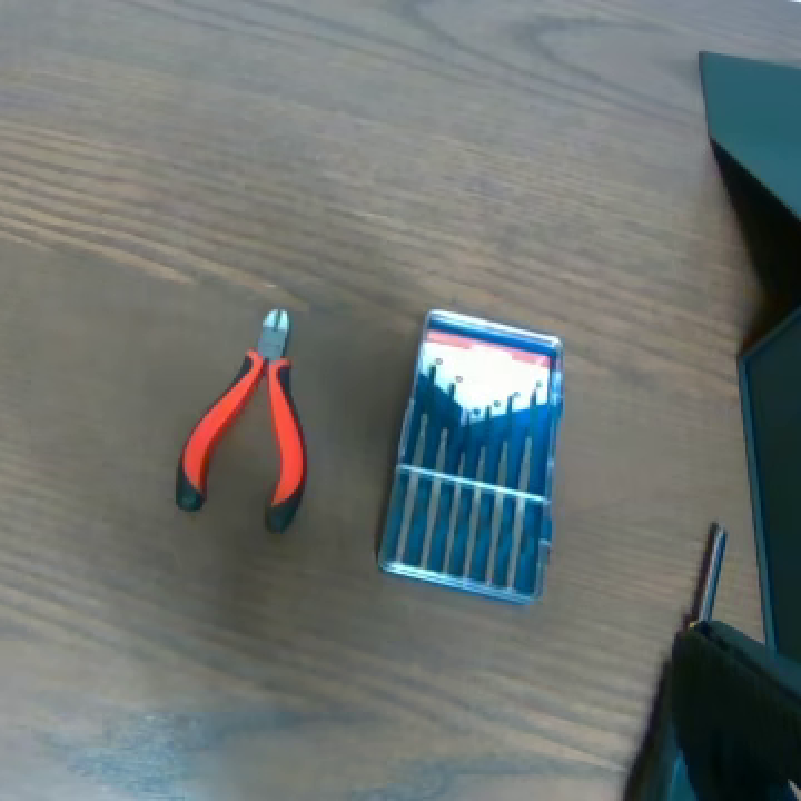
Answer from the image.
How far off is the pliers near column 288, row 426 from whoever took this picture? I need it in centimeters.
33.4 cm

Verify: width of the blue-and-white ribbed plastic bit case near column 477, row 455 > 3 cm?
Yes

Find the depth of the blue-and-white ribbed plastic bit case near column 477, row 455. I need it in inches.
13.1 in

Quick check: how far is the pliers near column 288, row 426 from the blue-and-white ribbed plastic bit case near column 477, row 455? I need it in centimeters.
8.8 cm

